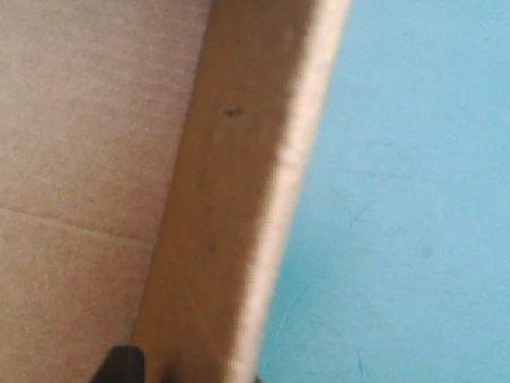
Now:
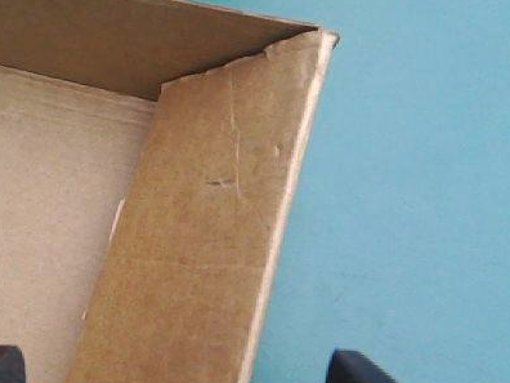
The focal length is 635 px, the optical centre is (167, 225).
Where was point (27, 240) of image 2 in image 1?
out of view
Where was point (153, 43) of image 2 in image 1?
out of view
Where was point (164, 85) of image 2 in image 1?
out of view
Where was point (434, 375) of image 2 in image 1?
out of view
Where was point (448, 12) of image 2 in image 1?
out of view
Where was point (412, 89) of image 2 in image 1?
out of view
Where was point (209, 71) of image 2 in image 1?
out of view
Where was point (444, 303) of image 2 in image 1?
out of view
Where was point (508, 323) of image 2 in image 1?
out of view
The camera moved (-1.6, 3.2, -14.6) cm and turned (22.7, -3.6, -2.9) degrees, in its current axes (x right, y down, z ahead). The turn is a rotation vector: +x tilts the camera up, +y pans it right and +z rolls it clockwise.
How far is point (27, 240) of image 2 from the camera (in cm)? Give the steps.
Same point in image 1: out of view, so can't triangulate
Estimated depth ≈ 32.0 cm
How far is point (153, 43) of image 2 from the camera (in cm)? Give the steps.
Same point in image 1: out of view, so can't triangulate
Estimated depth ≈ 26.9 cm
